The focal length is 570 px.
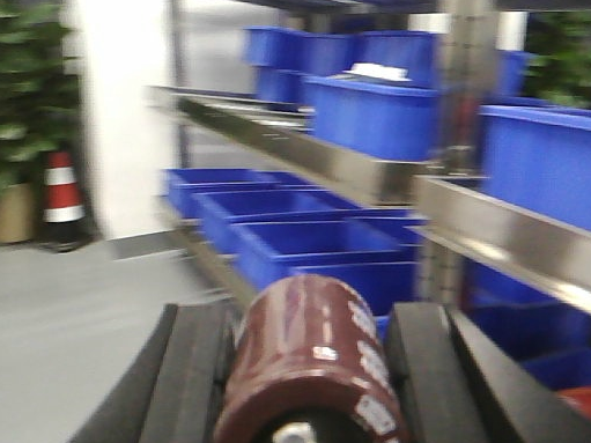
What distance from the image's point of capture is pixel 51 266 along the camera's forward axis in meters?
3.068

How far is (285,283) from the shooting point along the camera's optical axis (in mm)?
125

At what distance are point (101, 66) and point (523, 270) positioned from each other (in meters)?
2.489

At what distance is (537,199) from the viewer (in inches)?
34.75

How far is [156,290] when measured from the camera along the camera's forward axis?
9.041 feet

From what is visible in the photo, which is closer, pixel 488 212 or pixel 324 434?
pixel 324 434

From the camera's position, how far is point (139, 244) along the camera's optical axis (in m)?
3.174

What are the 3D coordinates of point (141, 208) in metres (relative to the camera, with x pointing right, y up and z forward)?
(-0.827, 0.070, 3.105)

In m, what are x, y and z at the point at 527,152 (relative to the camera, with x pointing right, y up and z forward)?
(0.361, 0.108, 0.882)

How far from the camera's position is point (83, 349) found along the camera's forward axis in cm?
227.4

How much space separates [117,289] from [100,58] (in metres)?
1.135

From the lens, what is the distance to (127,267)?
9.960ft

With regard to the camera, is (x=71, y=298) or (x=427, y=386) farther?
(x=71, y=298)

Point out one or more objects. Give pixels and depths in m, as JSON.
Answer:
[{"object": "capacitor", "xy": [308, 399], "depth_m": 0.090}]

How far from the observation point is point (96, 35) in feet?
9.112

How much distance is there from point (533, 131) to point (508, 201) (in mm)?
128

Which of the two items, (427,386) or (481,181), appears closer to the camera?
(427,386)

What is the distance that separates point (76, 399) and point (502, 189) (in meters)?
1.606
